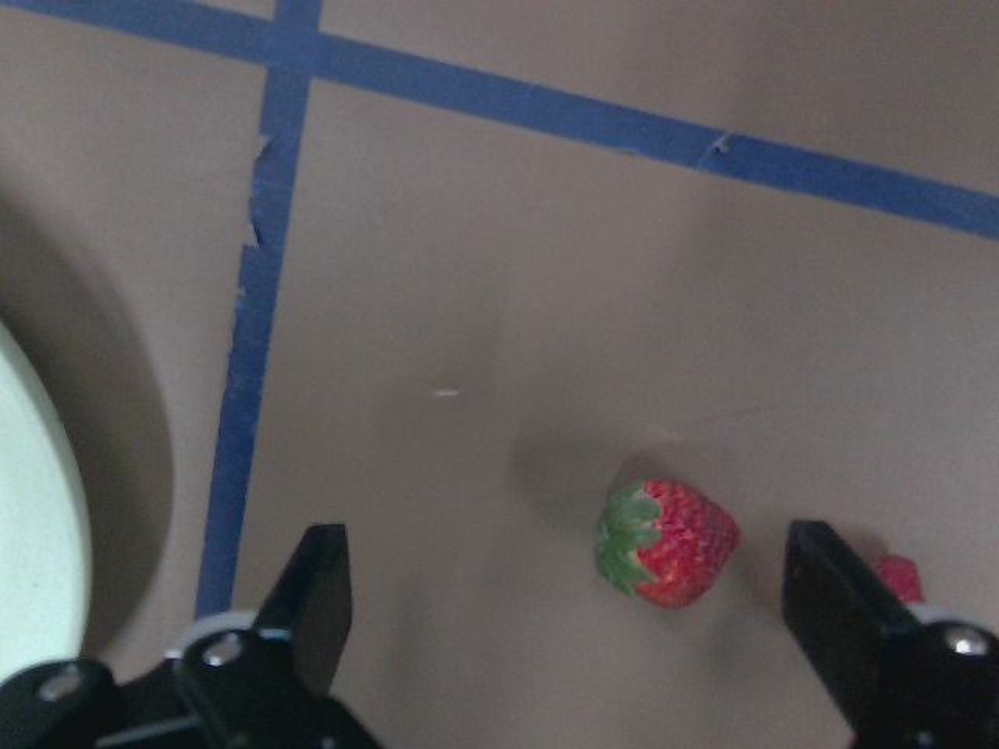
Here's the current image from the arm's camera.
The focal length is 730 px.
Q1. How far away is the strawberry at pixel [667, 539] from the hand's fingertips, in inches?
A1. 1.2

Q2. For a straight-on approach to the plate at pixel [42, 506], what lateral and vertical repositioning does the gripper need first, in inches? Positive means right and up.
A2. (-4.9, 0.1)

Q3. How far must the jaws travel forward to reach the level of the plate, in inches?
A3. 0.6

